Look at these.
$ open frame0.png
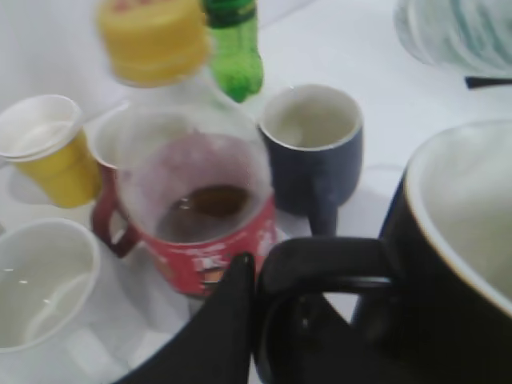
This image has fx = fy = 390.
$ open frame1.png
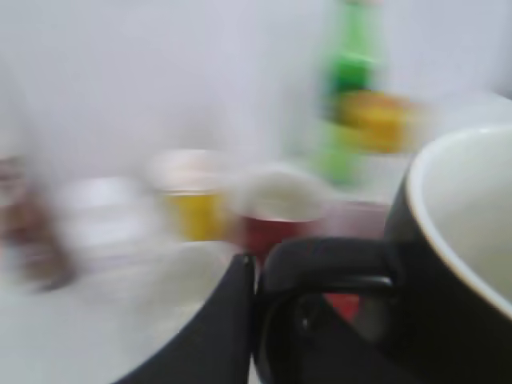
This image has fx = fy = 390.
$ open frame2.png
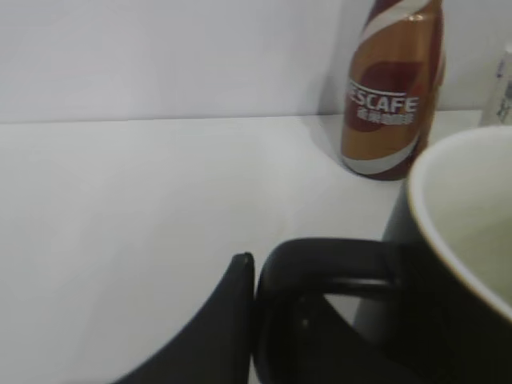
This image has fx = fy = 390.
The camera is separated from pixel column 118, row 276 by 20.3 centimetres.
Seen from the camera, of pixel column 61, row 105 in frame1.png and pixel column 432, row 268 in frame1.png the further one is pixel column 61, row 105 in frame1.png.
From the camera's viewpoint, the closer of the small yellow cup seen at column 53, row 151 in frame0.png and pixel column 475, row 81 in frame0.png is the small yellow cup seen at column 53, row 151 in frame0.png.
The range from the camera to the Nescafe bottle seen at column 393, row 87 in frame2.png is 22.7 centimetres.
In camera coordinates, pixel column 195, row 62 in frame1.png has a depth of 43.9 centimetres.
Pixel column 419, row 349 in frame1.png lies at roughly 8.1 centimetres from the camera.
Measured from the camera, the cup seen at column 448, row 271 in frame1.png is 7.1 centimetres away.
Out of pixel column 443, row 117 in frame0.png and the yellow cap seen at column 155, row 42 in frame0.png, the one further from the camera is pixel column 443, row 117 in frame0.png.
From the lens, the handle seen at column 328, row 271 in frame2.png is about 8.0 centimetres away.
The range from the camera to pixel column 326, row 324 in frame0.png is 8.0 centimetres.
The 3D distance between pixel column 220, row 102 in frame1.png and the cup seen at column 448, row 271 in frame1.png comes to 43.7 centimetres.
